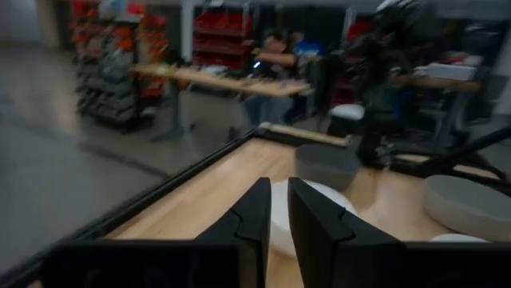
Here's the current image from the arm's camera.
### How far is the white bowl seen at column 281, row 239 from the end effector fingertips in m? Answer in JSON.
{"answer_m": 0.296}

